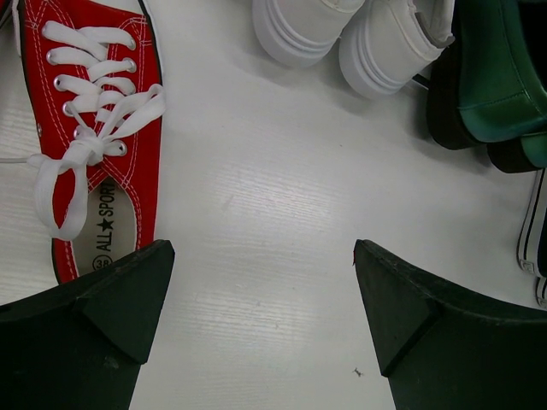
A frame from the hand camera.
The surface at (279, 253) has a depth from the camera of 319 mm.
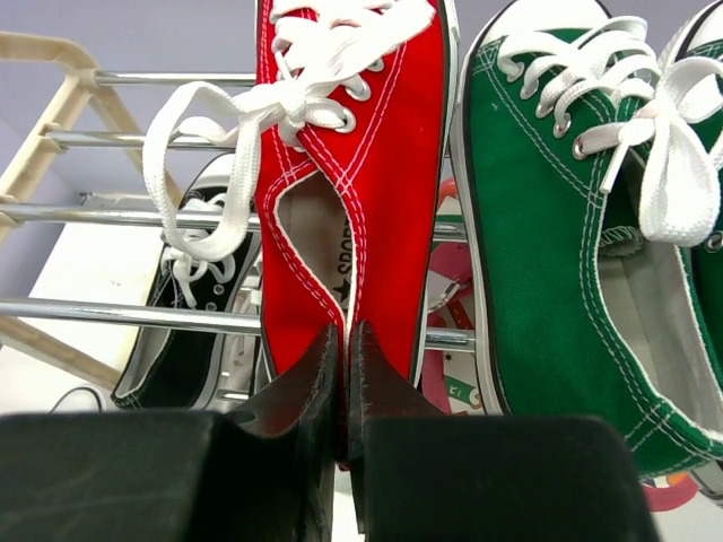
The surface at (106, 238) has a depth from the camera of 674 mm.
